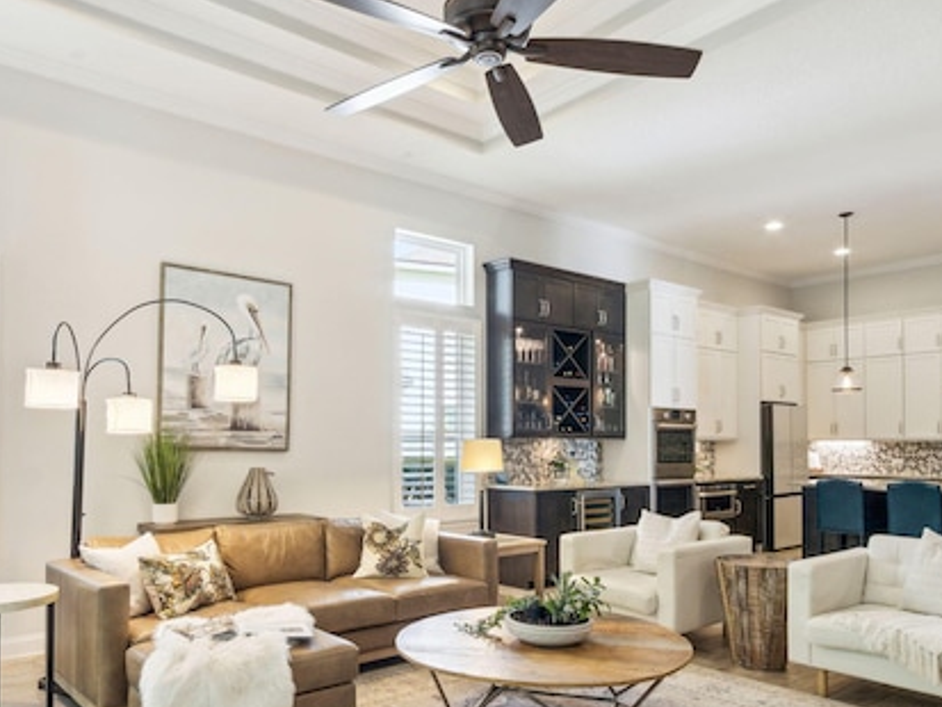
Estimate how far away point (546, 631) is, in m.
3.203
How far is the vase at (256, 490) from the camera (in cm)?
508.6
